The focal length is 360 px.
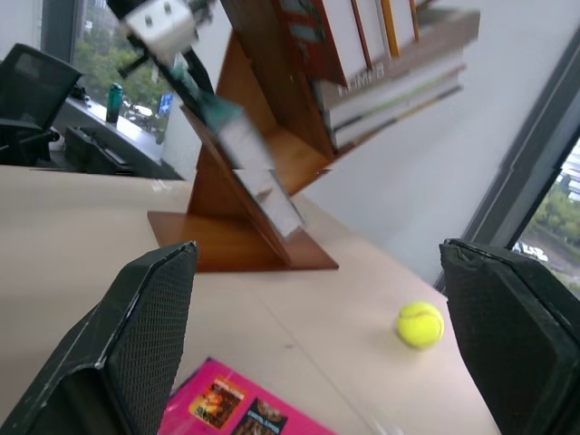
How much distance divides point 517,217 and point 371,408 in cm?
59.6

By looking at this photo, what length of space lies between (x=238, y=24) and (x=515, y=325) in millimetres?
503

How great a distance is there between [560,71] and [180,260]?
33.85 inches

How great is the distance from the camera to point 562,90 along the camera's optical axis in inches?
27.20

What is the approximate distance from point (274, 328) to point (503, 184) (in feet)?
1.977

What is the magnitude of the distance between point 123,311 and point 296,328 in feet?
1.248

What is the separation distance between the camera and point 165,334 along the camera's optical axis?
0.078 metres

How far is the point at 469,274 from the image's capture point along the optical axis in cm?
8.4

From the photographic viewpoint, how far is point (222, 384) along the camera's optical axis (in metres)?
0.291

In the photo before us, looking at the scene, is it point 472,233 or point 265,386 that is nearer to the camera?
point 265,386

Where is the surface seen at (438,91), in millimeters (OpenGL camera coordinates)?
(211, 173, -489)

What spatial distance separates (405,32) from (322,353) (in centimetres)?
35.7

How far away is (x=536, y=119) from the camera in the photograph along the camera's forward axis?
0.701 meters

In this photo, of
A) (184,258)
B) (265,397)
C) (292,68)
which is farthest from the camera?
(292,68)

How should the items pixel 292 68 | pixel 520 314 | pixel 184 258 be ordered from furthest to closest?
pixel 292 68 > pixel 184 258 > pixel 520 314

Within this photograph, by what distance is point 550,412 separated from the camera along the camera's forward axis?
61 millimetres

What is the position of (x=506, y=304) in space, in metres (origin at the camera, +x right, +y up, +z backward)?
(0.044, -0.017, -0.070)

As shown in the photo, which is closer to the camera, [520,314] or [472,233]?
[520,314]

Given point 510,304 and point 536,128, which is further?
point 536,128

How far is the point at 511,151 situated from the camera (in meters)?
0.729

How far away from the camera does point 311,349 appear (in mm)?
400

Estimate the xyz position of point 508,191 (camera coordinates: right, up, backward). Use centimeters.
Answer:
(46.5, 5.4, -73.5)

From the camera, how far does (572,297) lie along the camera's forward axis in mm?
66
